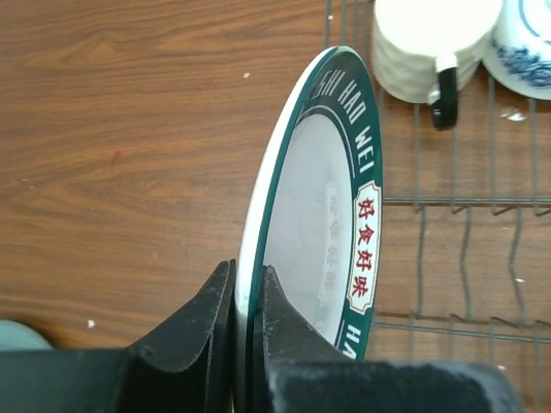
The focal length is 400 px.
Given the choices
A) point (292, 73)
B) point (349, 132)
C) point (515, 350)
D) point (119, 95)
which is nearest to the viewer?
point (349, 132)

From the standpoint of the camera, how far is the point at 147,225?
0.44 metres

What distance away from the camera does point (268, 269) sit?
0.446ft

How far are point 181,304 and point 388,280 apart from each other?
0.687 ft

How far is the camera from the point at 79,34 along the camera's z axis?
1.659ft

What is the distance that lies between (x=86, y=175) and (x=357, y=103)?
0.37 m

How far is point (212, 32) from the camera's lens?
45.1 cm

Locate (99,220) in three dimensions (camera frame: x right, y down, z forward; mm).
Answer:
(-202, 17, 457)

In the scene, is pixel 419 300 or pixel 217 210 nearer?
pixel 419 300

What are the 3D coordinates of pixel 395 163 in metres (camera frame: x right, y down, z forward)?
(0.112, -0.040, 0.376)

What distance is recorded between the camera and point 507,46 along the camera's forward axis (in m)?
0.31

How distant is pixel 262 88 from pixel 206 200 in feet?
0.43

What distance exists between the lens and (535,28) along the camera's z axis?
0.29 metres

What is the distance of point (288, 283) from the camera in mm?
195

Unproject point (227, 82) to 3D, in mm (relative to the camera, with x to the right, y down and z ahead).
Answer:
(-52, -134, 437)

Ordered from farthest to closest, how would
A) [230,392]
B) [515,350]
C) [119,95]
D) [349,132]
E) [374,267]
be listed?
1. [119,95]
2. [515,350]
3. [374,267]
4. [349,132]
5. [230,392]

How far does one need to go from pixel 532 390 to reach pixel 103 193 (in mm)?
459

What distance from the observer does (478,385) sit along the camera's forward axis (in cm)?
3.2

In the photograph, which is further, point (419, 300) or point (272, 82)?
point (272, 82)

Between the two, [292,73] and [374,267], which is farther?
[292,73]

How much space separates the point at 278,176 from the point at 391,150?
0.28 metres

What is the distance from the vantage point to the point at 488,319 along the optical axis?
0.34 meters
